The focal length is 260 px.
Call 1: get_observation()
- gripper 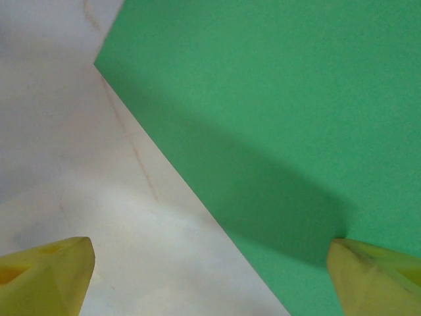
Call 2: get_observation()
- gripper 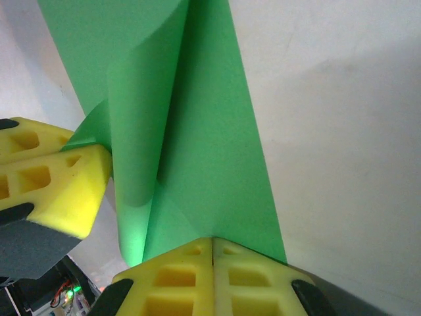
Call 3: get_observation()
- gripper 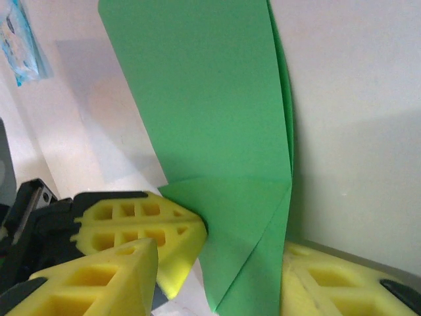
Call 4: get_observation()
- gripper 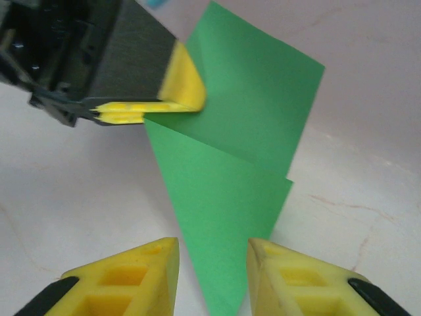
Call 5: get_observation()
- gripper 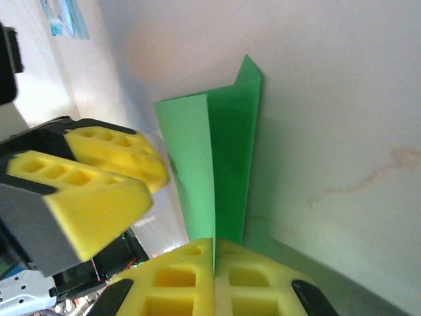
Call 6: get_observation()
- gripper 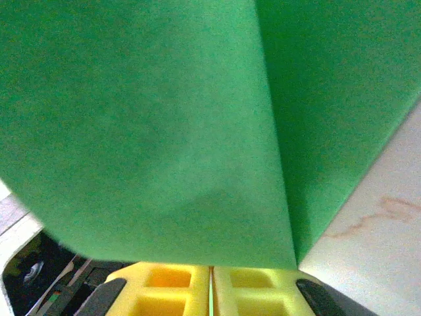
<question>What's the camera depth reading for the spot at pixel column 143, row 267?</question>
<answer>Approx. 0.069 meters</answer>
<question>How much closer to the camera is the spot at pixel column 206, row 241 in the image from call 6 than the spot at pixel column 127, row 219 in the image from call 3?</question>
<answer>0.069 meters</answer>
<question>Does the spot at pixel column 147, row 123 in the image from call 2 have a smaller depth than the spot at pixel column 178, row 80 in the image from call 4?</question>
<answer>Yes</answer>
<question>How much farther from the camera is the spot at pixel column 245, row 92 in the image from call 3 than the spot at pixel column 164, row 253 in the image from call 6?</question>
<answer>0.026 meters</answer>
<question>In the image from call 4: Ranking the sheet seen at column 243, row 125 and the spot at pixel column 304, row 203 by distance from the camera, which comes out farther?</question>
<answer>The sheet seen at column 243, row 125</answer>
